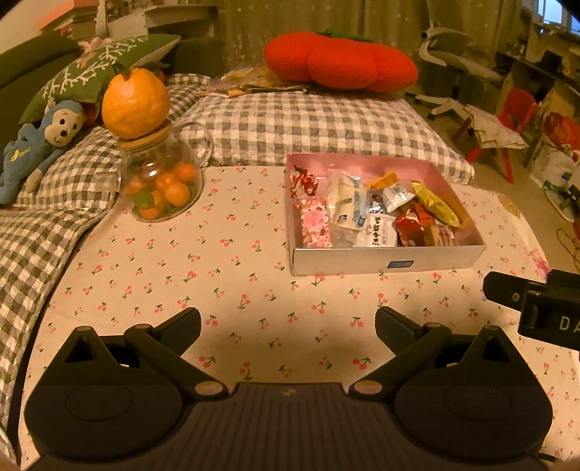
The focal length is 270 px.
[INFO] larger camera distance pixel (89, 128) or pixel (325, 421): pixel (89, 128)
[INFO] camera-nearest of pixel (431, 159) and pixel (170, 363): pixel (170, 363)
[INFO] sensor-to-pixel (510, 231) distance: 36.8 centimetres
